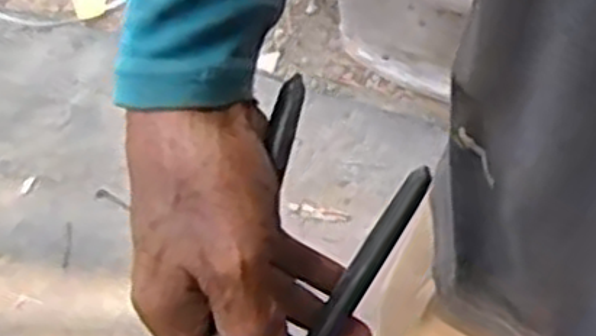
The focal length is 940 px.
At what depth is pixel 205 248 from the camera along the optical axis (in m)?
0.367

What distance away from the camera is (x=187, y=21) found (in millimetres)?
375

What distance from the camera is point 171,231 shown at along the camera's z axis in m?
0.371

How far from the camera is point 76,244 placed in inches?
56.81

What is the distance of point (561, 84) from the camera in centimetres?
31.4

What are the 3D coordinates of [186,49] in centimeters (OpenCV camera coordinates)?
(-4.2, -4.5, 37.2)

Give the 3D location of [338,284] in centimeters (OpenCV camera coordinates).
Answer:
(2.0, 5.6, 45.1)

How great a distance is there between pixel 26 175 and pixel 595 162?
4.286 ft

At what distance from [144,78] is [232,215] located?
6.1cm

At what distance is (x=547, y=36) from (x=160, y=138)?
0.152 metres

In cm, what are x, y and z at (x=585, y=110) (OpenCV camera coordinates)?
(9.5, -1.9, 30.7)

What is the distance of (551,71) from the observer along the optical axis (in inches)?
12.43

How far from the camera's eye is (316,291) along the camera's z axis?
1.482ft

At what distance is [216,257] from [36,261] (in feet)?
3.708

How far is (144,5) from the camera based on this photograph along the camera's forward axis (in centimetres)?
37.1

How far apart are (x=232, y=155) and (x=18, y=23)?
1.410 m

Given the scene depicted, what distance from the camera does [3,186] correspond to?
152.2 centimetres
